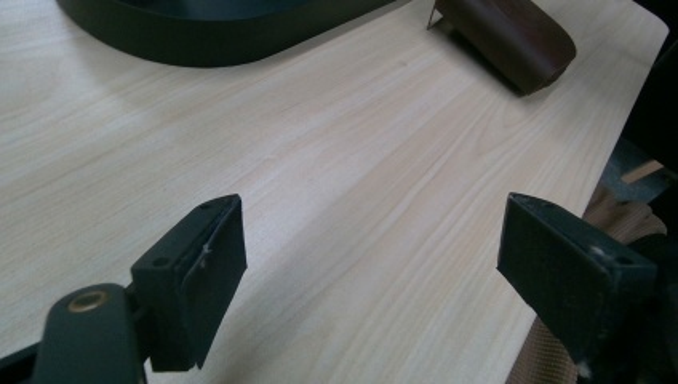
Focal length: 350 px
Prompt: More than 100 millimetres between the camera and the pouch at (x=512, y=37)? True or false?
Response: True.

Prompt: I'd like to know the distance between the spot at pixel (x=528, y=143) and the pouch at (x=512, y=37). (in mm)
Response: 74 millimetres.

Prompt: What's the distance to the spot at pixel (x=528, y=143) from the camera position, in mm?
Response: 234 millimetres.

